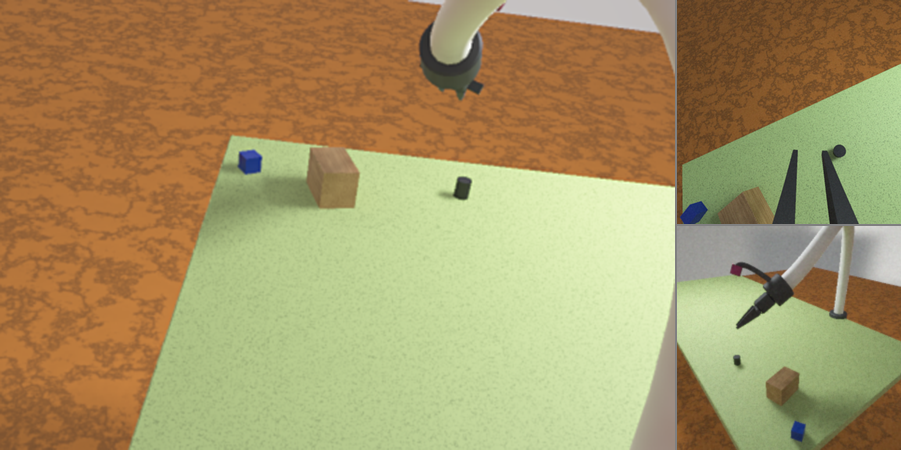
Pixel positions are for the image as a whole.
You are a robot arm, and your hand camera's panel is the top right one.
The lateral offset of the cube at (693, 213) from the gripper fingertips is 21.5 centimetres left.
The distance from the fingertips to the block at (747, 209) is 17.0 centimetres.
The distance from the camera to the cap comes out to 24.2 centimetres.
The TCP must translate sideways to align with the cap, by 6.1 centimetres right.
